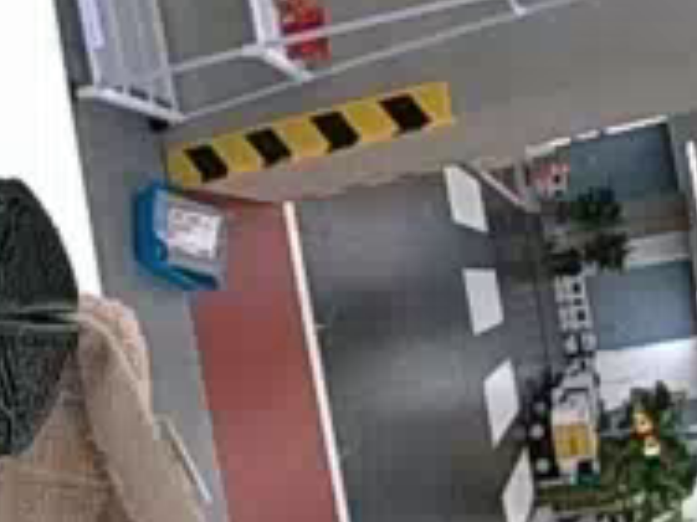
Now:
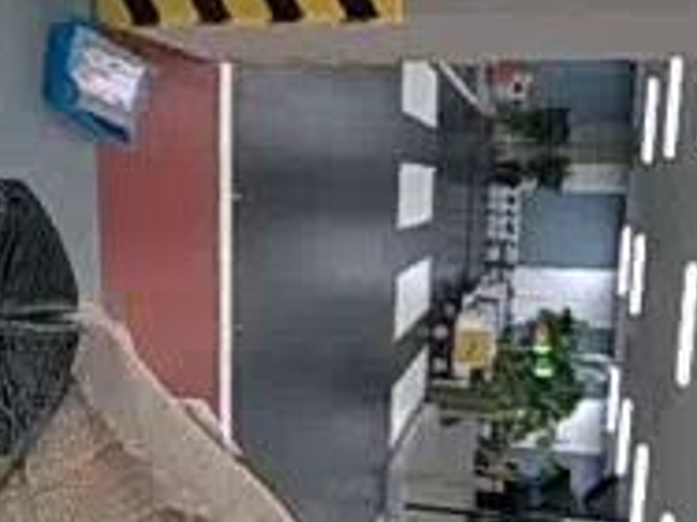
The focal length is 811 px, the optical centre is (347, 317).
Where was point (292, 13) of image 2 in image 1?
[348, 137]
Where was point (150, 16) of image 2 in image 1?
[218, 170]
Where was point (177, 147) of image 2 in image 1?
[257, 288]
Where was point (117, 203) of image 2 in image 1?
[214, 348]
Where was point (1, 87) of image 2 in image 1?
[98, 257]
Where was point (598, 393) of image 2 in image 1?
out of view
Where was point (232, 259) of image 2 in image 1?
[326, 387]
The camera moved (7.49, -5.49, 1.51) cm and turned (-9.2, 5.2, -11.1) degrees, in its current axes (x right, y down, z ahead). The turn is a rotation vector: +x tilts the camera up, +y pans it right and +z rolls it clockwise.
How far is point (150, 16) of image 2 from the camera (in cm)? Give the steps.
Match in image 1: (218, 170)
Lens distortion: small
Corrected for the turn = (218, 170) rotated by (9.2, -5.2, 11.1) degrees = (180, -4)
Disparity in x = 180 - 150 = 30 px
Pixels from centre = 180 - 347 = -167 px
Depth = (focal length · move right - pixels from centre · move ahead) / disparity = (811 · 7.49 - (-167) · 1.51) / 30 = (6074.39 - (-252.17)) / 30 = 6326.56 / 30 = 210.9 cm
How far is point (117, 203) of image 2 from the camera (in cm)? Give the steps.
Match in image 1: (214, 348)
Lens distortion: small
Corrected for the turn = (214, 348) rotated by (9.2, -5.2, 11.1) degrees = (145, 183)
Disparity in x = 145 - 117 = 28 px
Pixels from centre = 145 - 347 = -202 px
Depth = (focal length · move right - pixels from centre · move ahead) / disparity = (811 · 7.49 - (-202) · 1.51) / 28 = (6074.39 - (-305.02)) / 28 = 6379.41 / 28 = 227.8 cm
